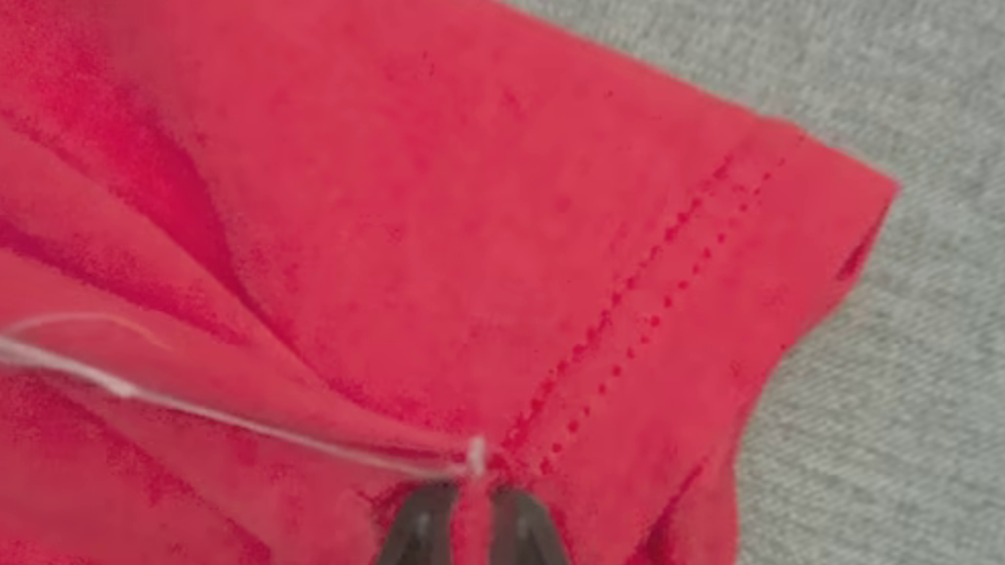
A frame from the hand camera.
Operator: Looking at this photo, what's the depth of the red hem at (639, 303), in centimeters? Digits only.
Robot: 11.4
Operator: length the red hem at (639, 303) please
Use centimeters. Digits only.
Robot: 5.1
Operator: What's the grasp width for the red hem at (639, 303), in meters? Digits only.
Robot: 0.019
